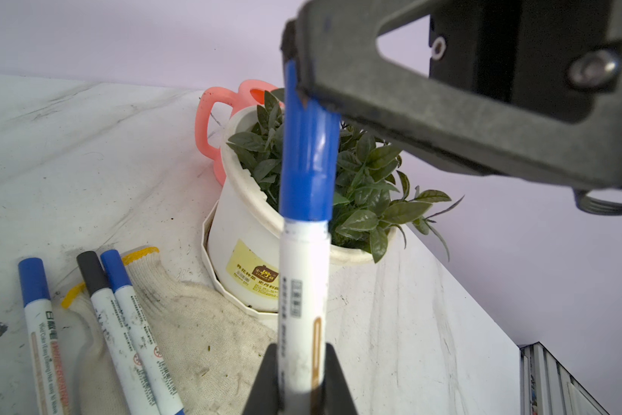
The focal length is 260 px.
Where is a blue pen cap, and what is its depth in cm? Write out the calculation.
Location: (308, 164)
Endpoints: (283, 140), (338, 143)
Size in pixels = √((338 − 283)² + (143 − 140)²) = 55 px
Actual size ≈ 1.3 cm
Distance from the camera = focal length × actual size ÷ size in pixels = 260 × 1.3 ÷ 55 = 6.1 cm
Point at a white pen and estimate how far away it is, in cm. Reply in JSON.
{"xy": [301, 297], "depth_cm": 6.1}
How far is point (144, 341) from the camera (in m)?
0.19
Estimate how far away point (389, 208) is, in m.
0.16
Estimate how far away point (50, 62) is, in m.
0.31
